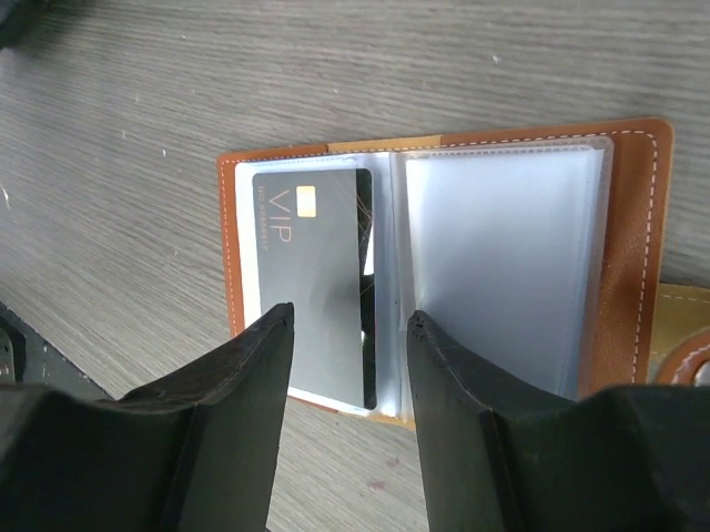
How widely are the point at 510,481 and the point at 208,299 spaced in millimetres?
183

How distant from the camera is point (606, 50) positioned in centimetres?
11.0

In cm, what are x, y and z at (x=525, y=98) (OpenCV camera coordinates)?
(4.7, -4.7, 12.2)

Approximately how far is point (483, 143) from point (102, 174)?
216 millimetres

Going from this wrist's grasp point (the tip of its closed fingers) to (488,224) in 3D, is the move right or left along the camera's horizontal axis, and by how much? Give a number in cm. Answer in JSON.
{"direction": "right", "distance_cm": 3.9}

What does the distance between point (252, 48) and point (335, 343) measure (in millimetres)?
119

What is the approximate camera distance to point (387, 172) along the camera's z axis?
0.14 metres

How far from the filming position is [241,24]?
171 mm

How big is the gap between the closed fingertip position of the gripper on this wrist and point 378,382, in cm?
2.6

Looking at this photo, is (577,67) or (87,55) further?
(87,55)

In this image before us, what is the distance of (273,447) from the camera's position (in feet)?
0.37

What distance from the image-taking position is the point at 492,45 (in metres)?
0.12

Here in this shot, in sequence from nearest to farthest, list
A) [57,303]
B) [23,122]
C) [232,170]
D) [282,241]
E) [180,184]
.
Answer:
1. [282,241]
2. [232,170]
3. [180,184]
4. [23,122]
5. [57,303]

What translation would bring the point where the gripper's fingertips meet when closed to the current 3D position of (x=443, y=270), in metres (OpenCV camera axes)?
(0.029, -0.016, -0.017)

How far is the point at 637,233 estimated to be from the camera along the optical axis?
109 mm

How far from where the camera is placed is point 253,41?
0.554ft

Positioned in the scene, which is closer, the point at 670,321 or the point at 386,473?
the point at 670,321

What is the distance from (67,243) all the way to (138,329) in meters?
0.09

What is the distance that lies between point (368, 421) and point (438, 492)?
87 mm

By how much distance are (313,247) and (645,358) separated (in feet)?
0.35

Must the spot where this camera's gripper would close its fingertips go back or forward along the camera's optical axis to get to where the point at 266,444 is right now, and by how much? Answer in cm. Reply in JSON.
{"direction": "back", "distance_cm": 4.5}

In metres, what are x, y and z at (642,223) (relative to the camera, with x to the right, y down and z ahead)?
(0.072, -0.011, 0.109)

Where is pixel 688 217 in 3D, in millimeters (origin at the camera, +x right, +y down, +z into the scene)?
(83, -12, 107)

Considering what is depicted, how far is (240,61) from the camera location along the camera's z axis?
0.17 meters

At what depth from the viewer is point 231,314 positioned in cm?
20.1

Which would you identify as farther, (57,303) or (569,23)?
(57,303)

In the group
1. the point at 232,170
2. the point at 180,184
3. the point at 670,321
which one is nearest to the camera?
the point at 670,321
